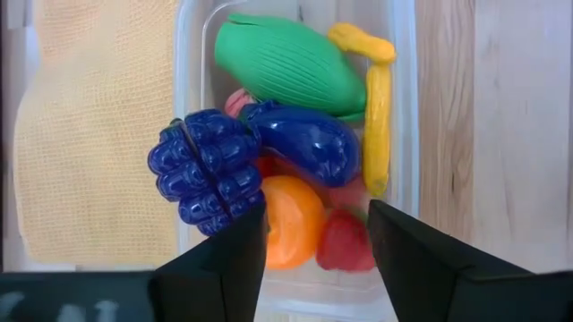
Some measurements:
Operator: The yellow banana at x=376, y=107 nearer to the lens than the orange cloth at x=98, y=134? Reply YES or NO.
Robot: YES
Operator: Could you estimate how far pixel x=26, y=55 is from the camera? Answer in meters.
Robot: Around 0.27 m
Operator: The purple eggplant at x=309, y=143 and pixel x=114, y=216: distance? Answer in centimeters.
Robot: Around 17 cm
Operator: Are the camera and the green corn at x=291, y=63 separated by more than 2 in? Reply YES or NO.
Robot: YES
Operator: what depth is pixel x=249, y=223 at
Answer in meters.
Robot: Around 0.09 m
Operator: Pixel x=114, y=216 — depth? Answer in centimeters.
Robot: Around 21 cm
